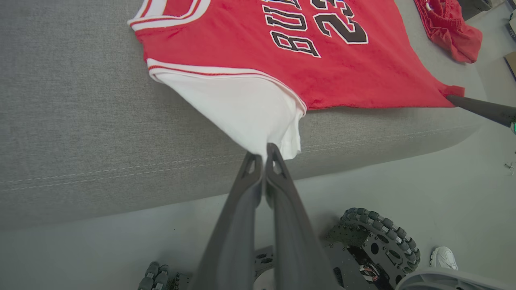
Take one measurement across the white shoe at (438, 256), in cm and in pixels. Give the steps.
True size ≈ 8.3 cm
Opposite edges: (430, 256), (454, 258)
Apparent size = √((454 - 430)² + (258 - 256)²) = 24 px
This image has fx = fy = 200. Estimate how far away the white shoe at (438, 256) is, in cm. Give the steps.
Distance = focal length × true size / apparent size = 200 × 8.3 / 24 = 69.2 cm
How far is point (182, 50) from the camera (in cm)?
19.0
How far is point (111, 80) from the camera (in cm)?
17.9
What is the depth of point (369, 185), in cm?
69.9
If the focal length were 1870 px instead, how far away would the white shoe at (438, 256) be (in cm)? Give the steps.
Distance = focal length × true size / apparent size = 1870 × 8.3 / 24 = 646.7 cm
